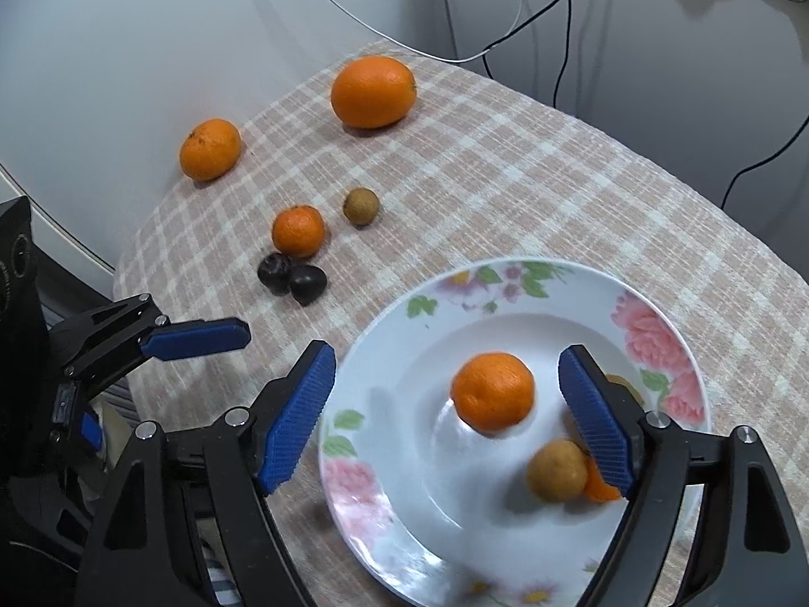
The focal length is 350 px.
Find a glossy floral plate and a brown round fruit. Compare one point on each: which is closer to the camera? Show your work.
Glossy floral plate: pixel (434, 504), depth ~ 13.8 cm
Brown round fruit: pixel (362, 204), depth ~ 22.5 cm
Compare the depths: 13.8 < 22.5
Closer: glossy floral plate
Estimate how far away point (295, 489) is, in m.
0.152
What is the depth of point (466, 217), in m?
0.229
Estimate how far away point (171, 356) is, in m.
0.126
